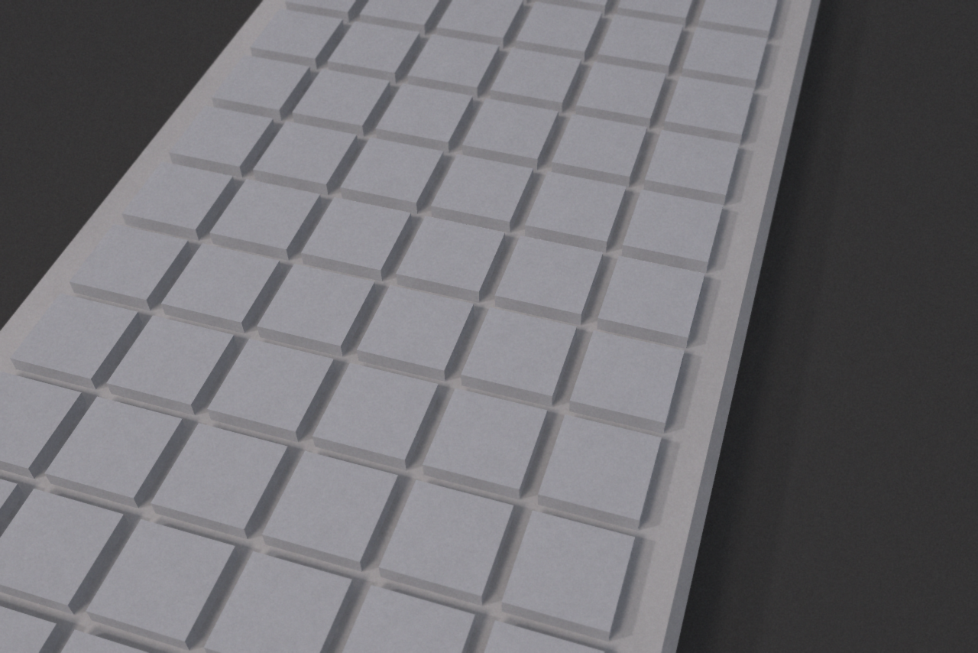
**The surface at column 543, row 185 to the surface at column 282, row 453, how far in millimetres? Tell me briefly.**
About 77 millimetres apart.

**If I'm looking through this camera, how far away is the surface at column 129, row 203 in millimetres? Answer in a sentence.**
I'd estimate 223 millimetres.

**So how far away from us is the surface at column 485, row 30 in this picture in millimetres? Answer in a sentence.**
That's 254 millimetres.

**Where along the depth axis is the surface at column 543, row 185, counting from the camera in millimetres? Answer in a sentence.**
I'd estimate 219 millimetres.

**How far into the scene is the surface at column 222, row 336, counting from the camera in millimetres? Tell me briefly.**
About 195 millimetres from the camera.

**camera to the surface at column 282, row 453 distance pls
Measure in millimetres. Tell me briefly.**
179 millimetres or so.

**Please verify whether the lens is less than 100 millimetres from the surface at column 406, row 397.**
No

